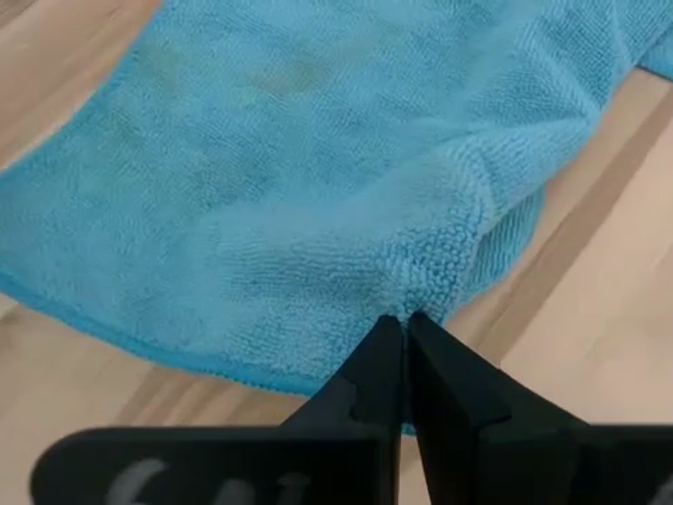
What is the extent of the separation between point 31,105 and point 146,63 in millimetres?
47

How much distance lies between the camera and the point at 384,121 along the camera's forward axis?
180mm

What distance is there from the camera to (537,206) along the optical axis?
180 millimetres

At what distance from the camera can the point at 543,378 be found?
0.583ft

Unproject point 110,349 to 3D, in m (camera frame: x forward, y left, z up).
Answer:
(0.170, 0.083, -0.036)

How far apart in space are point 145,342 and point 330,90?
0.119 meters

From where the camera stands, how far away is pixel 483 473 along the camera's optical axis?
0.181 ft

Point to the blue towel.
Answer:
(428,274)

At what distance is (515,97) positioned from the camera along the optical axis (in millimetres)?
172

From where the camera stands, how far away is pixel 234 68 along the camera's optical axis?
0.608 ft

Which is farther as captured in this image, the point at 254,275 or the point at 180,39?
the point at 180,39

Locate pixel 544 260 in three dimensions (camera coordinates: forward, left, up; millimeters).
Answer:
(186, -88, -3)

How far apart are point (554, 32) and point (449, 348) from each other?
0.499 feet

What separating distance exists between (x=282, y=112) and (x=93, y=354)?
11.5cm

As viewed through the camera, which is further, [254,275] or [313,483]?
[254,275]

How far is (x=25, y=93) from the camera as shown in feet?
0.603

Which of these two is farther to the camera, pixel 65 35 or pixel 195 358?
pixel 65 35

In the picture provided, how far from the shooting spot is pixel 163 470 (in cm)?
3.6
